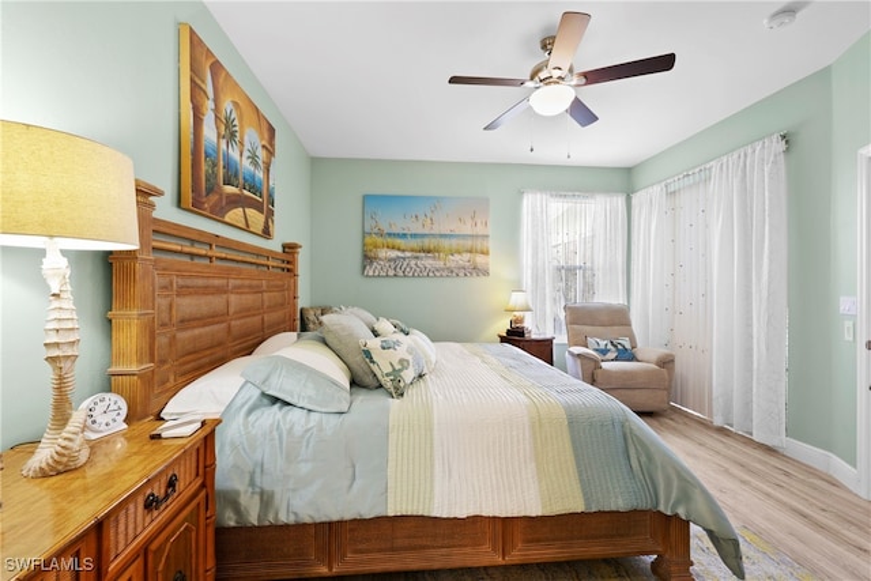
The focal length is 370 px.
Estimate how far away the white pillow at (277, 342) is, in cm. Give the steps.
Edge pixels: (252, 353), (298, 332)
Physical size ≈ 30.8 cm
Size in the image = √((298 − 252)² + (353 − 332)²) = 51 px
Distance from the camera = focal length × physical size / size in the image = 370 × 30.8 / 51 = 223.5 cm
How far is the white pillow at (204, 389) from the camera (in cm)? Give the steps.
Edge pixels: (160, 413), (250, 360)
Physical size ≈ 42.1 cm
Size in the image = √((250 − 160)² + (413 − 360)²) = 104 px
Distance from the camera = focal length × physical size / size in the image = 370 × 42.1 / 104 = 149.8 cm
